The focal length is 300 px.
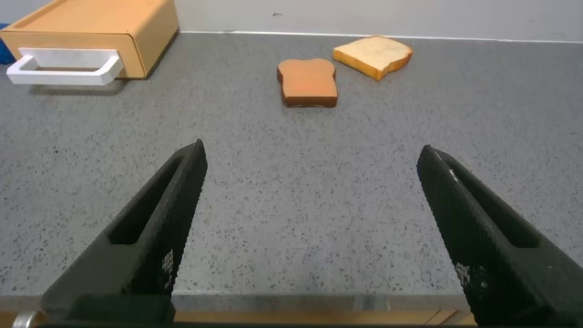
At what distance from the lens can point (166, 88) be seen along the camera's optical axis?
1.570 ft

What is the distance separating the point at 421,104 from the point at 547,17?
43.9cm

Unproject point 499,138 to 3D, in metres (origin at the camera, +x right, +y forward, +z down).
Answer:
(0.293, 0.408, -0.040)

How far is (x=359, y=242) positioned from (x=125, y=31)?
1.468 feet

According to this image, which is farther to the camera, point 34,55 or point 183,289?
point 34,55

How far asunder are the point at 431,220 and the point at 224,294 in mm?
219

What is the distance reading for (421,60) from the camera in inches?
22.50

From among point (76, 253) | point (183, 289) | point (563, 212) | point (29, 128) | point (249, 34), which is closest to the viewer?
point (183, 289)

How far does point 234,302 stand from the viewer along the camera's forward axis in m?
0.256

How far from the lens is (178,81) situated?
49.5 centimetres

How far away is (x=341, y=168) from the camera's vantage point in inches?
14.19

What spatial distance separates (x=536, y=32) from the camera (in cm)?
64.4

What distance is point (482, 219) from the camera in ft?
0.274

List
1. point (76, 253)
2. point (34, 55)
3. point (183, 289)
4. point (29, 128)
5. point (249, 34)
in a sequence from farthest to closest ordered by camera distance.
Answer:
point (249, 34) → point (34, 55) → point (29, 128) → point (76, 253) → point (183, 289)

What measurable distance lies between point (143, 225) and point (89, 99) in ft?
1.534

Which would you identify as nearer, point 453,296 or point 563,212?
point 453,296

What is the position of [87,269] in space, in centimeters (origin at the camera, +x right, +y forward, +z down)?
(-4.7, 6.8, 2.4)

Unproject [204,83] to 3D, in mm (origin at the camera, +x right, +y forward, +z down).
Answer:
(-141, 492, -140)

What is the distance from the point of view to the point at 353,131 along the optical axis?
0.410 metres

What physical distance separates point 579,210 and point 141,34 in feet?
2.069

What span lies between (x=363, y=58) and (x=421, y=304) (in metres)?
0.413

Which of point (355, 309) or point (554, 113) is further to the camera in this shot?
point (554, 113)

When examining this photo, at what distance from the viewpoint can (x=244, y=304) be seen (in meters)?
0.257
